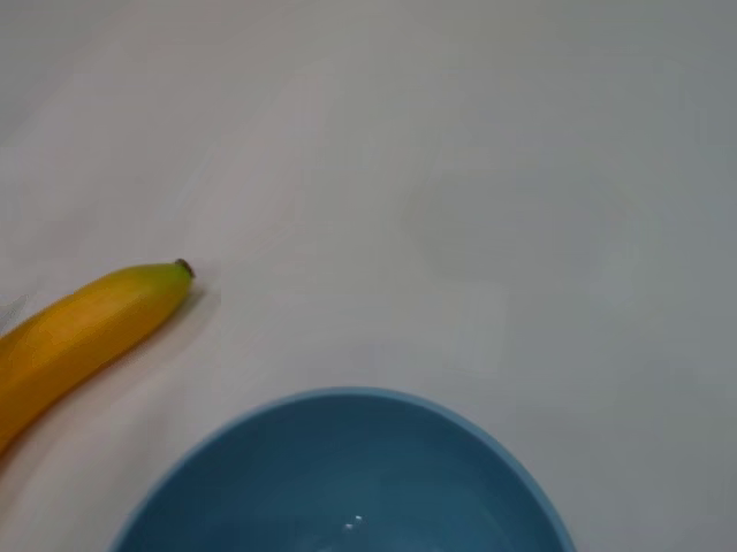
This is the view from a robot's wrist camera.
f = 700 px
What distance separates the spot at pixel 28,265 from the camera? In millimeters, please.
417 millimeters.

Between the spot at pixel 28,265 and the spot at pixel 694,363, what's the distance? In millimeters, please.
363 millimeters.

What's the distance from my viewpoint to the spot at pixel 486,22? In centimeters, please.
43.6 centimeters.

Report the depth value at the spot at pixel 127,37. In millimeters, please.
539 millimeters.

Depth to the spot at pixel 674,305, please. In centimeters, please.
30.0 centimeters.

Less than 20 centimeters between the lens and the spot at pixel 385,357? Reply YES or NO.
NO.

